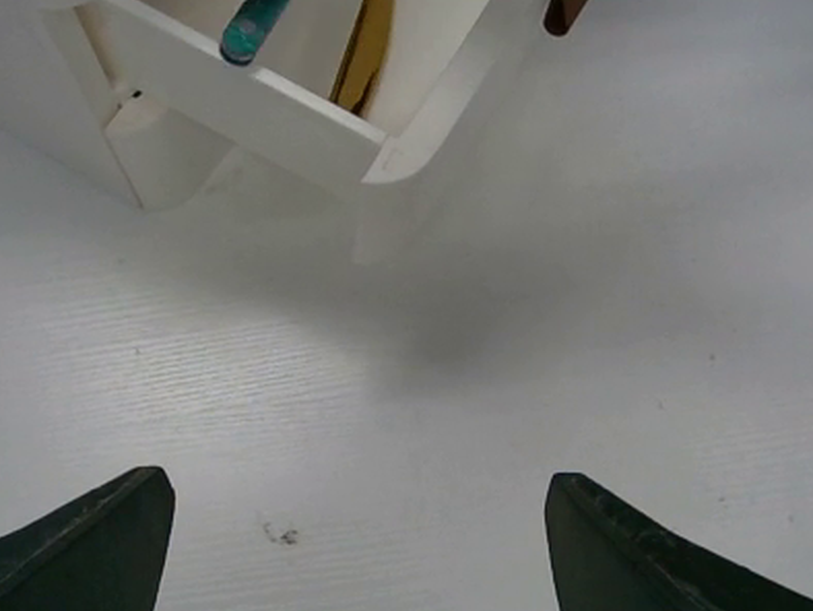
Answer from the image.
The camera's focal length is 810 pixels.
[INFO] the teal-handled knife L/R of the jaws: left
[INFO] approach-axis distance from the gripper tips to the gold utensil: 26.7 cm
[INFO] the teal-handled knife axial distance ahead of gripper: 18.8 cm
